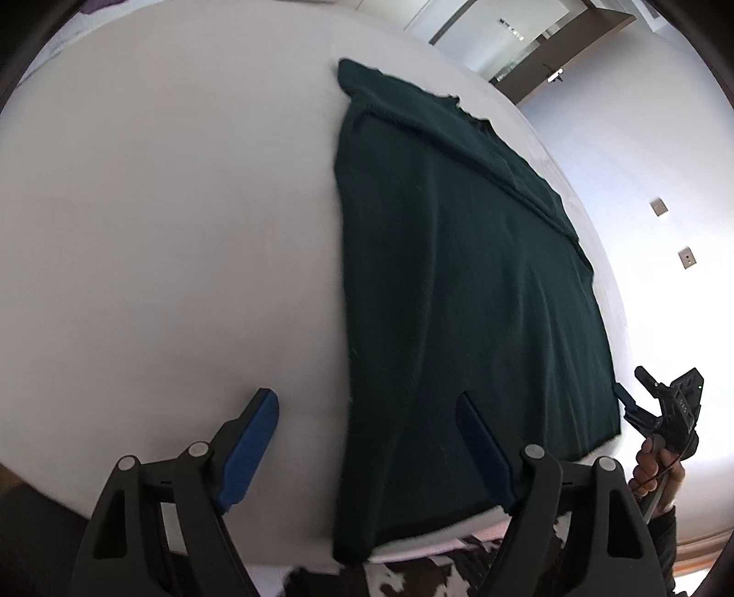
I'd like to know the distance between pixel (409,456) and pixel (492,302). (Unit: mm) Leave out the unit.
134
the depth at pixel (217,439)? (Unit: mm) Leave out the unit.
71
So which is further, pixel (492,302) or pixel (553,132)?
pixel (553,132)
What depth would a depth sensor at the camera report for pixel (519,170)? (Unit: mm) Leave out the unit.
379
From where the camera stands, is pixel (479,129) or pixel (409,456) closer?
pixel (409,456)
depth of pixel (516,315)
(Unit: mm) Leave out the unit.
215
